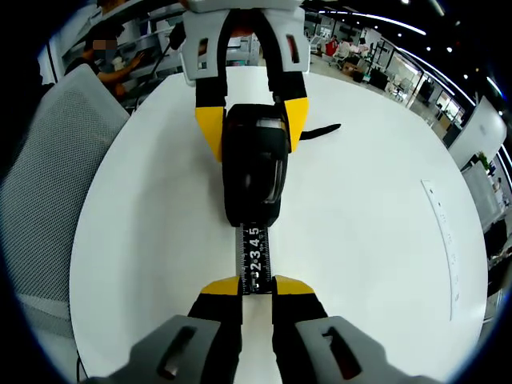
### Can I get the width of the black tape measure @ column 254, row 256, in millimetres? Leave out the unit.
21

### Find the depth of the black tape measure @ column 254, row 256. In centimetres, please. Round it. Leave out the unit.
12

